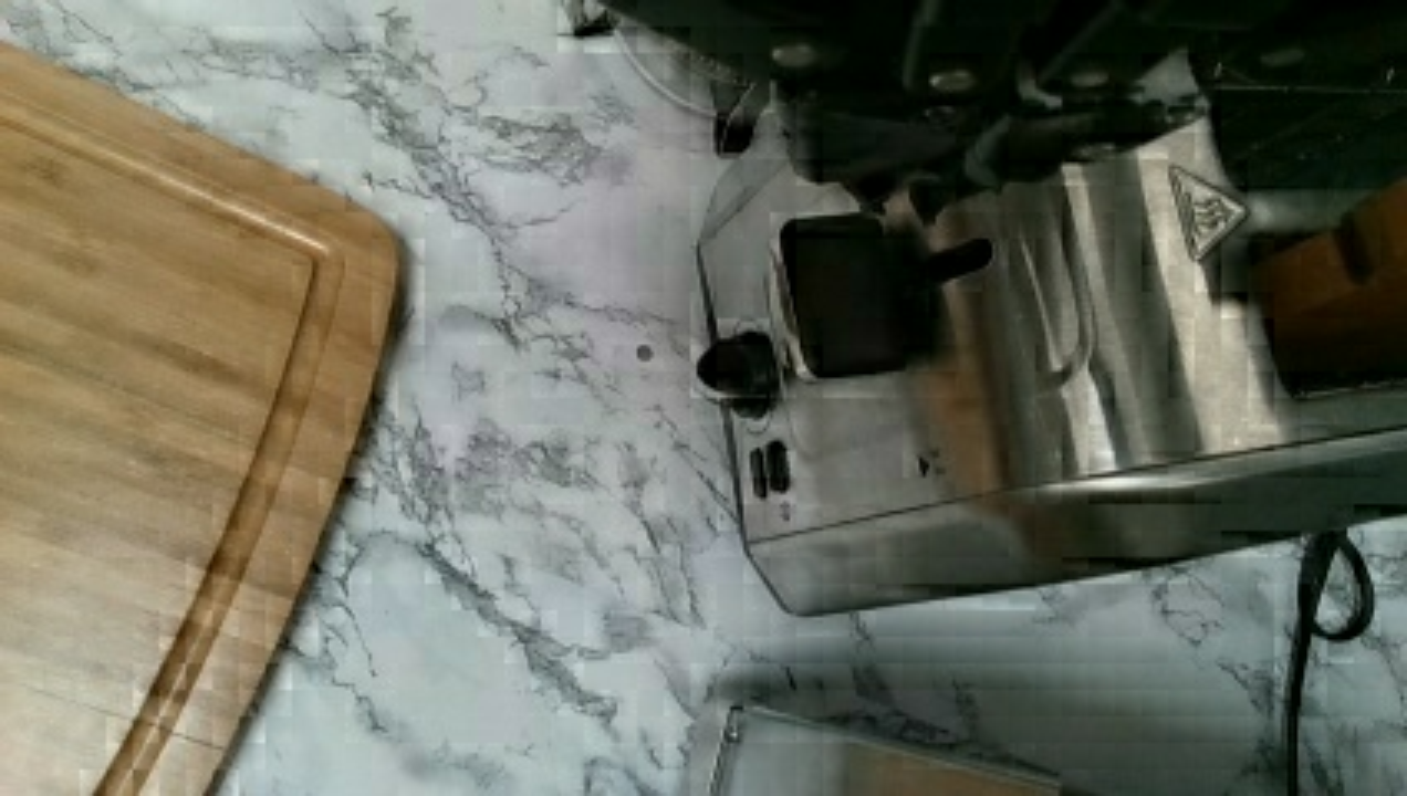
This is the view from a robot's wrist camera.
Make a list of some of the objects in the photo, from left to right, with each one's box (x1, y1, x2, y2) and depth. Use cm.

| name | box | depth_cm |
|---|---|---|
| wooden cutting board | [0, 46, 398, 796] | 31.2 |
| stainless steel toaster | [697, 123, 1407, 614] | 22.1 |

